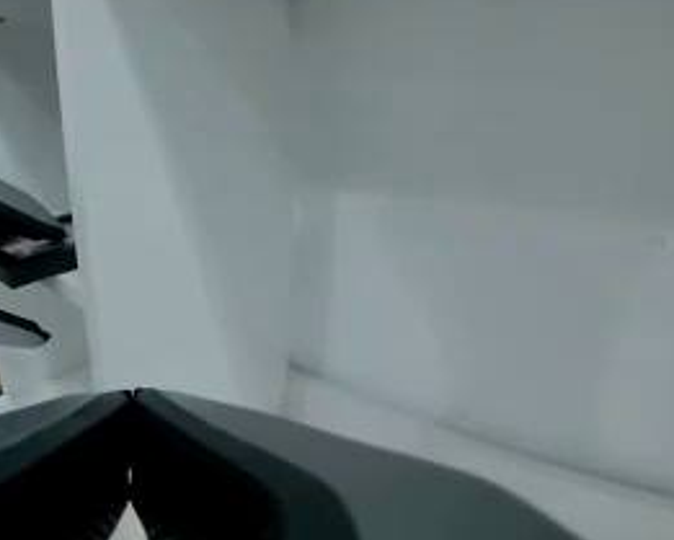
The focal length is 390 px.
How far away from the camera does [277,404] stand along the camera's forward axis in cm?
45.8

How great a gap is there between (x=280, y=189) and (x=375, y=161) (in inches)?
3.46

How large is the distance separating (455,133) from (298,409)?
1.063 ft

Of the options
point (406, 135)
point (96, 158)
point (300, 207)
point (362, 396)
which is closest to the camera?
point (96, 158)

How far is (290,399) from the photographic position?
46.9 centimetres

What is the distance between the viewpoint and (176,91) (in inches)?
8.54

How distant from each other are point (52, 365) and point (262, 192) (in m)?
0.387

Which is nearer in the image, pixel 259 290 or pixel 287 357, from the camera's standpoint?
pixel 259 290

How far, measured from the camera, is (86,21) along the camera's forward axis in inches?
5.88

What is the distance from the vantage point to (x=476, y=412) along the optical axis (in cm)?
39.2

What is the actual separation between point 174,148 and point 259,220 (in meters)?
0.116

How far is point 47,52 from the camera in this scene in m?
0.321

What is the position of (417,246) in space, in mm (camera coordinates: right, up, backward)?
(70, 19, -371)

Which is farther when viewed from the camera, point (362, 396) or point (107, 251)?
point (362, 396)

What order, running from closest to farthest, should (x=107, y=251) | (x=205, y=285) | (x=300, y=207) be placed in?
(x=107, y=251) < (x=205, y=285) < (x=300, y=207)

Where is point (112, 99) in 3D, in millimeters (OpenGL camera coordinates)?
(-116, 95, -176)

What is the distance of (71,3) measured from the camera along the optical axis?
0.458 ft

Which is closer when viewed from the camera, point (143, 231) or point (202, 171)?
point (143, 231)

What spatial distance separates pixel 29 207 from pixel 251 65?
20.9cm

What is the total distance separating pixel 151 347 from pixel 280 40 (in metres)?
0.276

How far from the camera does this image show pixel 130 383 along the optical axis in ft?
0.793

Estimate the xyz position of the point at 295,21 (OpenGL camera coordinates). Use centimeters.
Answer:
(-2.1, 22.9, -33.5)

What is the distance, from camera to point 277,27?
305mm
